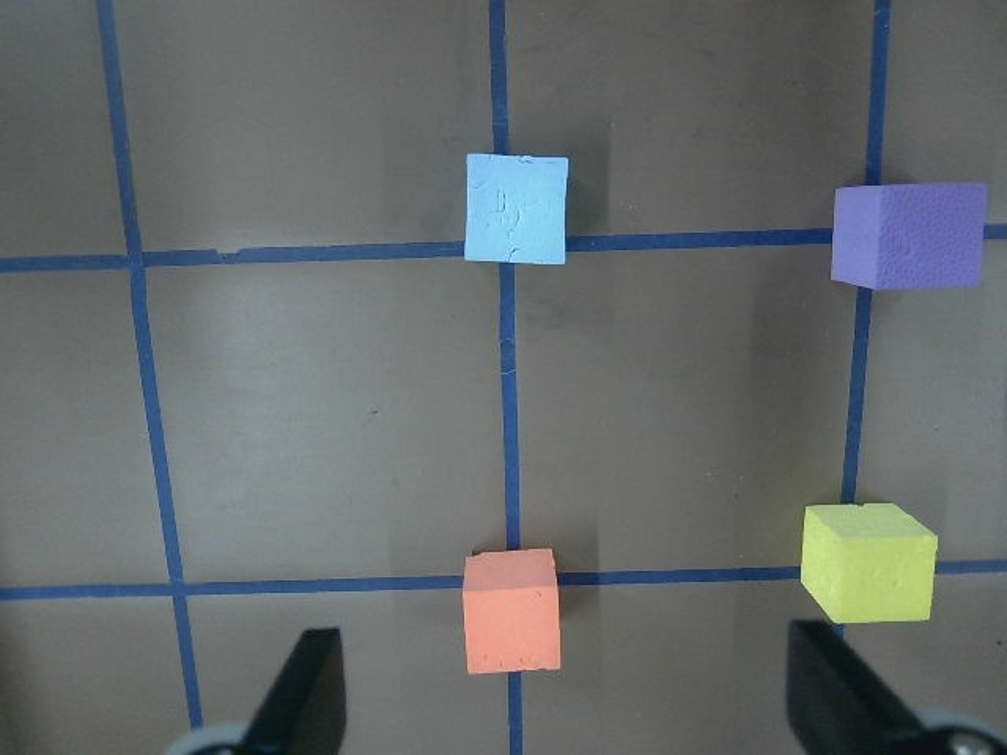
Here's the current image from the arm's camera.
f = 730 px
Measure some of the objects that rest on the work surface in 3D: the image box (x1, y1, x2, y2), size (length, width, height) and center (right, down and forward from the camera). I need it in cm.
- purple cube: [832, 182, 987, 289], [6.3, 5.8, 6.5], [24.1, -8.6, 43.8] cm
- orange cube: [463, 549, 560, 673], [6.0, 5.9, 6.4], [0.6, 15.3, 49.5] cm

